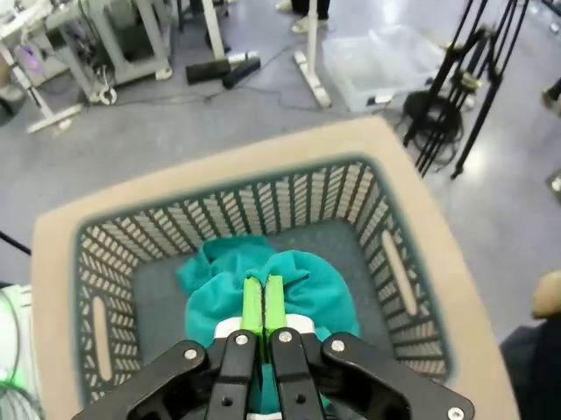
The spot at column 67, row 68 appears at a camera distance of 1.98 metres.
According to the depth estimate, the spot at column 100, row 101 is 1.72 metres from the camera.
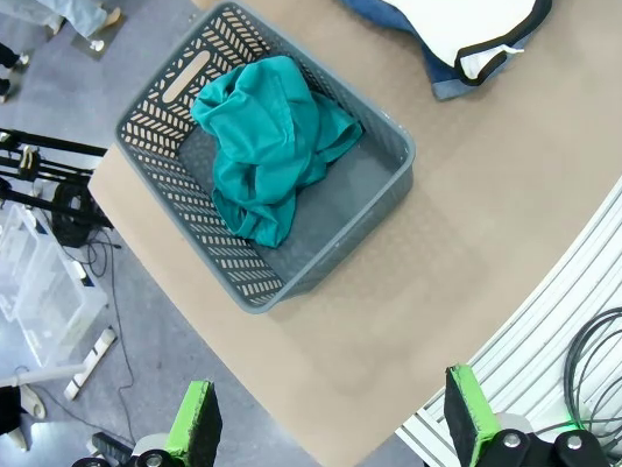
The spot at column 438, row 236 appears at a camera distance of 0.46 metres.
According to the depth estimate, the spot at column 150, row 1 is 1.77 metres from the camera.
